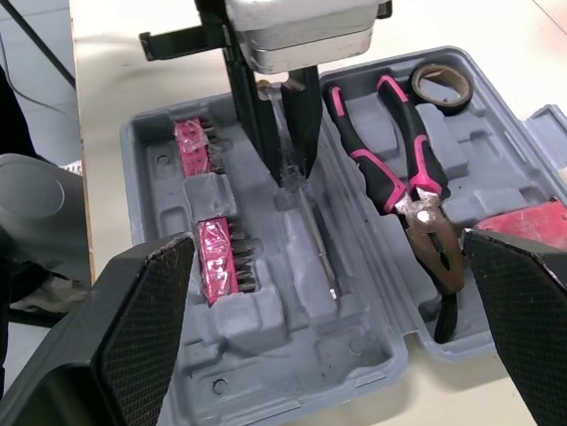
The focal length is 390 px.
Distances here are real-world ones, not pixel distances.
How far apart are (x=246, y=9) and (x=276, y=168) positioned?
12.6cm

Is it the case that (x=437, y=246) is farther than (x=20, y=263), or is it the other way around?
(x=20, y=263)

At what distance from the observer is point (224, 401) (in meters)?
0.185

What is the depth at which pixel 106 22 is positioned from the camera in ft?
1.275

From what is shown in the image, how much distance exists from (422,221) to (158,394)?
173mm

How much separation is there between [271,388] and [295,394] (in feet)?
0.046

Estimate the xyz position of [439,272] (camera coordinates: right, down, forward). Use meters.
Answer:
(0.080, 0.031, 0.199)

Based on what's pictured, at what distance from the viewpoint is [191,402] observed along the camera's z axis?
183 mm

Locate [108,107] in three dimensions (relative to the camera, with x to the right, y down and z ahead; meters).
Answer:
(-0.148, -0.090, 0.336)

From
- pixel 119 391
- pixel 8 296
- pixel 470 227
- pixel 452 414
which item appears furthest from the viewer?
pixel 8 296

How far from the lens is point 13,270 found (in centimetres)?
34.7

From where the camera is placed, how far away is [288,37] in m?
0.106

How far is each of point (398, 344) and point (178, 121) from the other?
18.4cm

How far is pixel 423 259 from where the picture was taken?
0.667 feet

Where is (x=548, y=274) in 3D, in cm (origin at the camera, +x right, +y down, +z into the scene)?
(4.7, 1.1, 6.8)

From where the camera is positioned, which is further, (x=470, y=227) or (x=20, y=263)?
(x=20, y=263)

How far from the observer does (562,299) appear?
0.064 metres

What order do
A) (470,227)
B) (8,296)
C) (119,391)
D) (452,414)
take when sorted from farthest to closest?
(8,296), (470,227), (452,414), (119,391)

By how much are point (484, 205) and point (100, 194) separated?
0.262 m

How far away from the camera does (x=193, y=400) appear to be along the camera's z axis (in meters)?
0.184

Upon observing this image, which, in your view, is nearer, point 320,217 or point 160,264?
point 160,264

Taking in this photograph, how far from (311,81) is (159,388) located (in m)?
0.153

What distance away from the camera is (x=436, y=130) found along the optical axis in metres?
0.243
